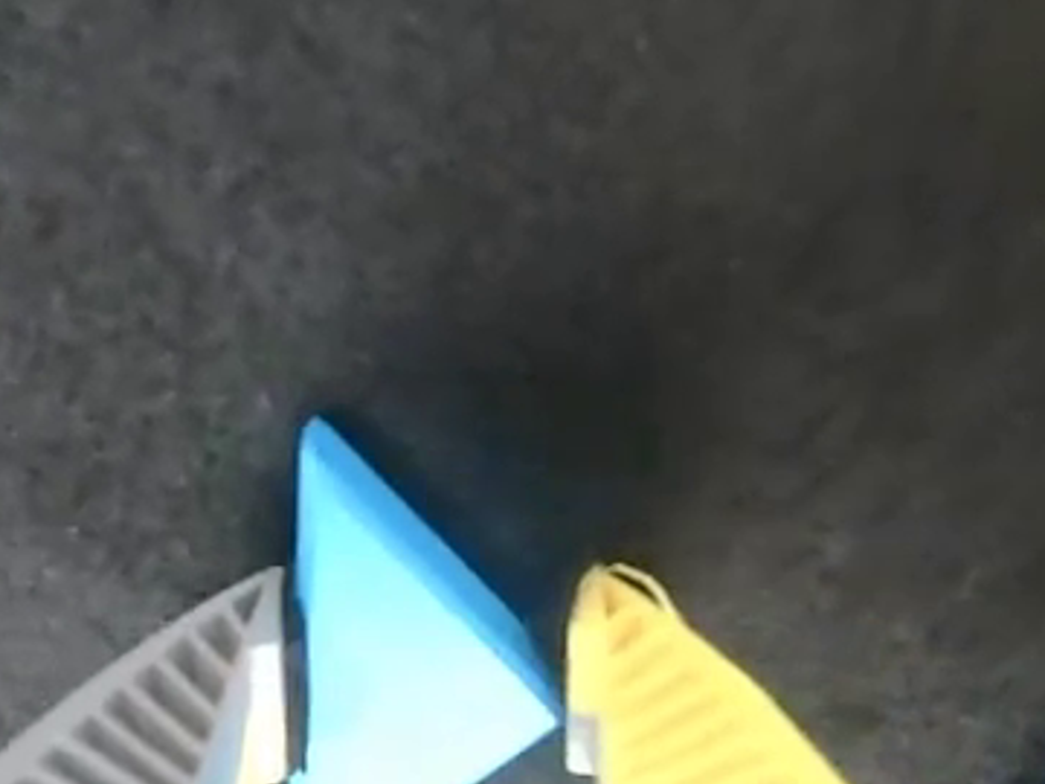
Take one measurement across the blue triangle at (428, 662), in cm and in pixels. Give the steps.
Real size ≈ 1.9 cm
Edges: (306, 659), (538, 666)
Size in the image = sqrt((538 - 306)^2 + (666 - 659)^2) = 232 px
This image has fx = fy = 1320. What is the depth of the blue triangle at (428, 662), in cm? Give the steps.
Depth = focal length * real size / size in the image = 1320 * 1.9 / 232 = 10.8 cm
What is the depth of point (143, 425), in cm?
10.4
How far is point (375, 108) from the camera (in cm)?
9.3
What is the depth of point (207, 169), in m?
0.095
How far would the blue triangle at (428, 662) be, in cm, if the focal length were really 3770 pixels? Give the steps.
Depth = focal length * real size / size in the image = 3770 * 1.9 / 232 = 30.9 cm
